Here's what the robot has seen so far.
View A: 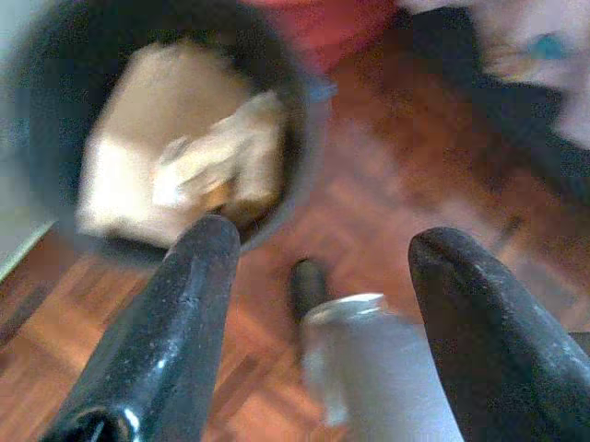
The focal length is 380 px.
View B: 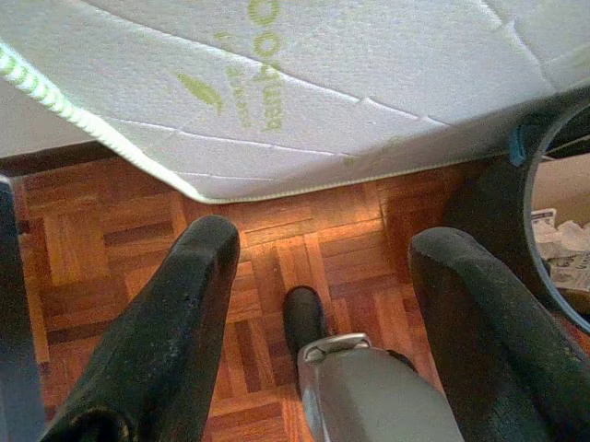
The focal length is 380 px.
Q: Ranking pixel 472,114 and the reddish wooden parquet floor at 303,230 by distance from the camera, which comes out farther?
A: The reddish wooden parquet floor at 303,230.
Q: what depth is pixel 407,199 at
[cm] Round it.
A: It's roughly 67 cm from the lens.
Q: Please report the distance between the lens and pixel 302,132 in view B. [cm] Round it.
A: The camera is 33 cm from pixel 302,132 in view B.
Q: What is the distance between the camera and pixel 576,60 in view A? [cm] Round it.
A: Somewhere near 38 cm.
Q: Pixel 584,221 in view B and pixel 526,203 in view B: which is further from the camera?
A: Pixel 584,221 in view B sits farther back.
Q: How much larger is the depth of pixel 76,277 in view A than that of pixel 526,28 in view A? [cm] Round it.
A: 26 cm more distance.
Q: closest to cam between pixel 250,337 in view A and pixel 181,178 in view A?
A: Looks like pixel 181,178 in view A.
